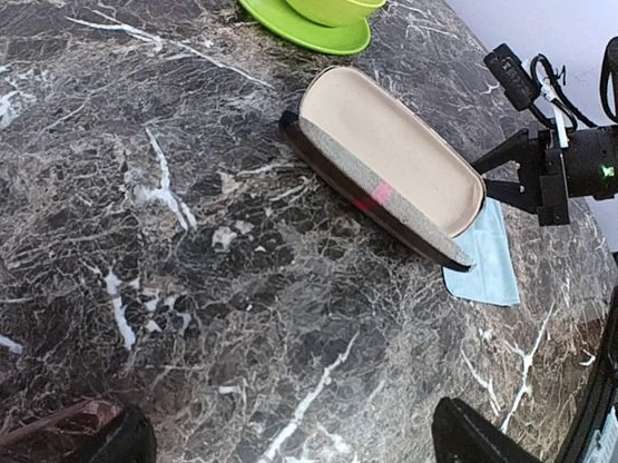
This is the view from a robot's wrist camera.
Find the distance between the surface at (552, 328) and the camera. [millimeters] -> 342 mm
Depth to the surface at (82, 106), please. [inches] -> 7.7 in
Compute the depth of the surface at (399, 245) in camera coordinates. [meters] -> 0.273 m
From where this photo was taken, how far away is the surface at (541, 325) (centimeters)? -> 33.3 cm
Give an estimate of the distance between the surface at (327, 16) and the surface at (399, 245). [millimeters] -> 213 mm
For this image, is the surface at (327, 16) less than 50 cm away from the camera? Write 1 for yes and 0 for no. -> 1
